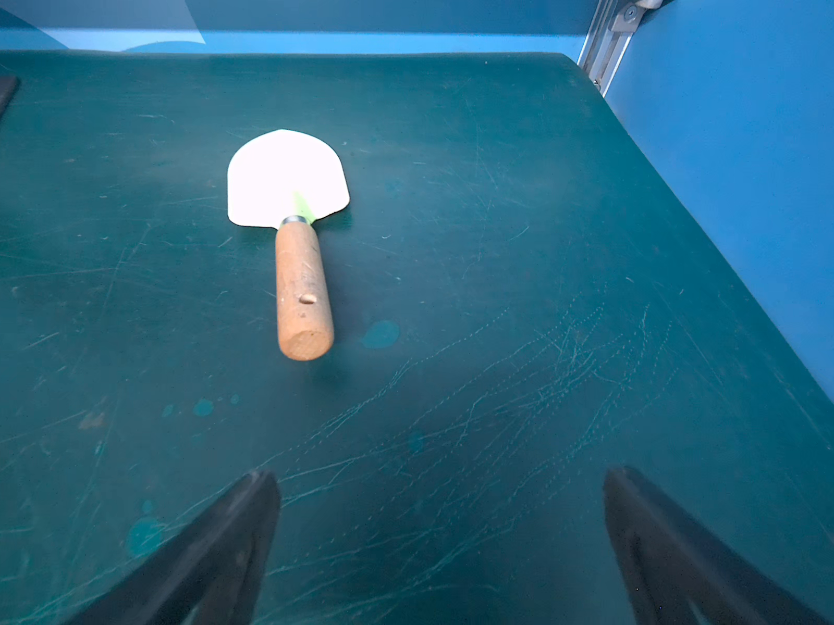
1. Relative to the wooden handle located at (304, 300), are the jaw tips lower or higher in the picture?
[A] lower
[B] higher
[A]
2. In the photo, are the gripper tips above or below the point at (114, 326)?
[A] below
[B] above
[A]
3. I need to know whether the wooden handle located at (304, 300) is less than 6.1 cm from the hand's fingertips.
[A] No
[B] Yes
[A]
